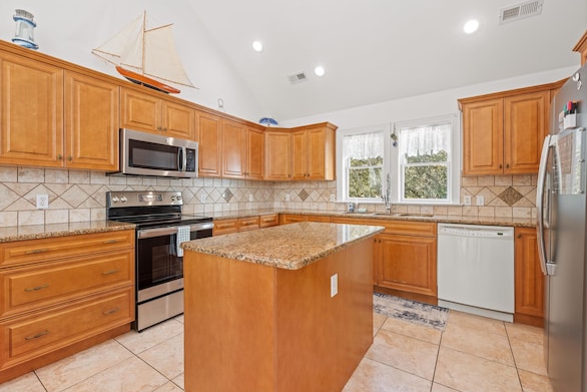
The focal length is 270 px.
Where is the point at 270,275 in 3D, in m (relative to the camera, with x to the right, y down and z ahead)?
(-0.10, 0.34, 1.16)

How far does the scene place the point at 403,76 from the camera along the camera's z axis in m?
3.57

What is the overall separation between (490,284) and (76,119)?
4.13 metres

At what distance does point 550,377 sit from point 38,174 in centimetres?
412

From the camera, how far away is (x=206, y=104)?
3897 mm

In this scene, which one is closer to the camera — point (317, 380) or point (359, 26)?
point (317, 380)

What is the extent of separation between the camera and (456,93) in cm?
346

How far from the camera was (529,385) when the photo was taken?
177 centimetres

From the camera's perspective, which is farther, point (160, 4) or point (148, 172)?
point (160, 4)

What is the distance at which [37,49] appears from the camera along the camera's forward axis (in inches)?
88.7

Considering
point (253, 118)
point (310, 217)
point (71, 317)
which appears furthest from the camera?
point (253, 118)

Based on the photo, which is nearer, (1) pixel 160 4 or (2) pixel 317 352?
(2) pixel 317 352

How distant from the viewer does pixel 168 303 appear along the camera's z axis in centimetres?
268

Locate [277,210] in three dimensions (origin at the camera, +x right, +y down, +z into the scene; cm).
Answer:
(-28, 25, 490)

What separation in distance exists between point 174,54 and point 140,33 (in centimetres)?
35

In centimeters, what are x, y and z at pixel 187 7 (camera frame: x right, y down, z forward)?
(-142, -253, 369)

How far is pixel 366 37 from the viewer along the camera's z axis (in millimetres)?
3299

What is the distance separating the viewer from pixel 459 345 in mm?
2246

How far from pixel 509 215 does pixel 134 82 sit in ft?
14.4

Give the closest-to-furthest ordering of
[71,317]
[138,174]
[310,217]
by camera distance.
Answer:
[71,317], [138,174], [310,217]

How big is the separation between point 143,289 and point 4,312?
88 cm

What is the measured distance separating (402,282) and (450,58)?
106 inches

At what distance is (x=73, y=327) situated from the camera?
6.87ft
